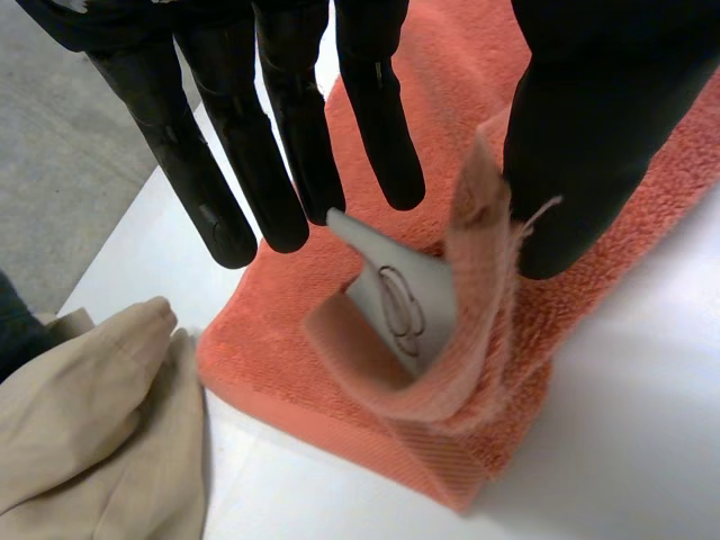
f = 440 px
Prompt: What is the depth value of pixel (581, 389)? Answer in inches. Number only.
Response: 6.4

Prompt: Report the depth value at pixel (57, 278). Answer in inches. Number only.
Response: 24.6

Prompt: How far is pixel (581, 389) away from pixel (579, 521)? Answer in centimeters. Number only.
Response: 4.4

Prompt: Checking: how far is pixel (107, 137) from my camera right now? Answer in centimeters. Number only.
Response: 64.7

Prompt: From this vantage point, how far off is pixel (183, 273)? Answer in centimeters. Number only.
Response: 40.3

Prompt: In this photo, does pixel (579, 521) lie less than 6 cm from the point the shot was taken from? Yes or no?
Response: No

